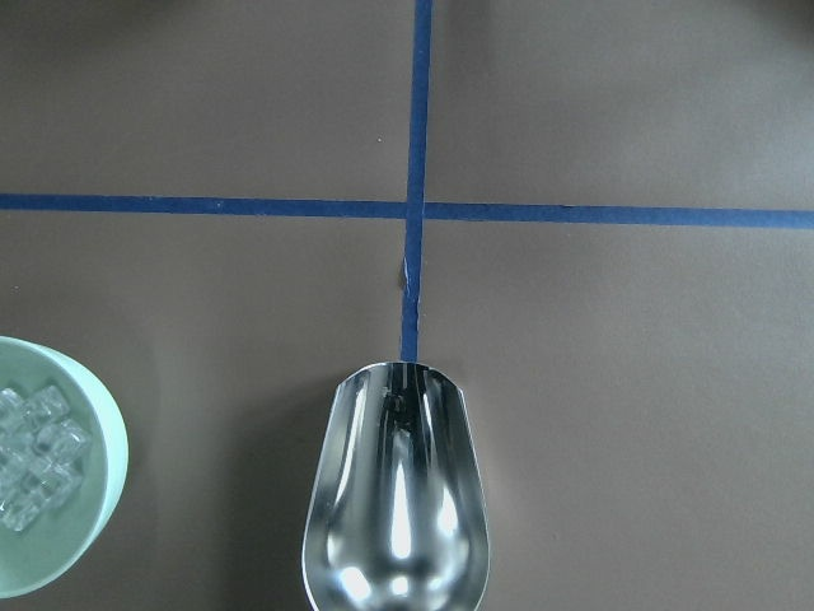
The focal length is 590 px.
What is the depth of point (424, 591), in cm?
31.8
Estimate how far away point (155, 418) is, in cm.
35.8
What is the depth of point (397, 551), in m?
0.319
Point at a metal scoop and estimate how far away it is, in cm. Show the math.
Position in the image: (397, 540)
Edge pixels: (314, 486), (481, 486)
Span in the image = 481 - 314 = 167 px
True span ≈ 9.2 cm
Distance from the camera = focal length * true span / span in the image = 590 * 9.2 / 167 = 32.5 cm
